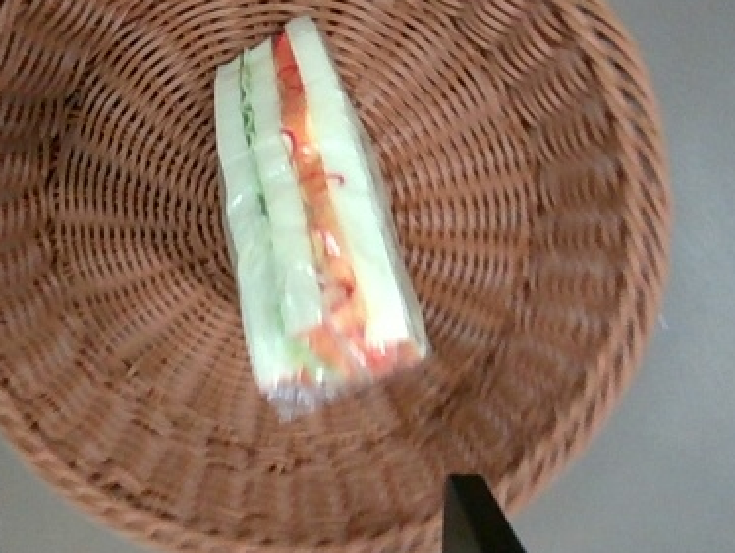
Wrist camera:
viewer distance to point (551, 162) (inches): 12.7
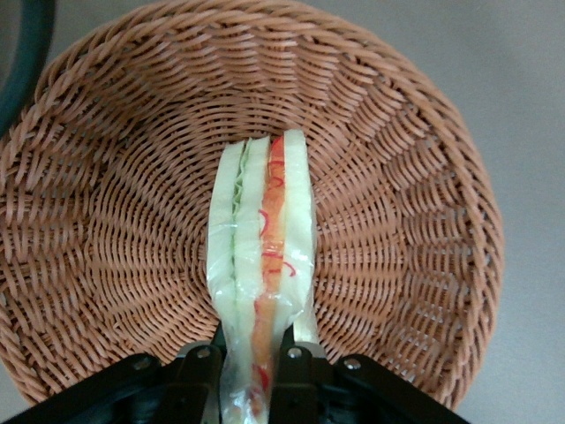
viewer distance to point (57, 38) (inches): 8.9
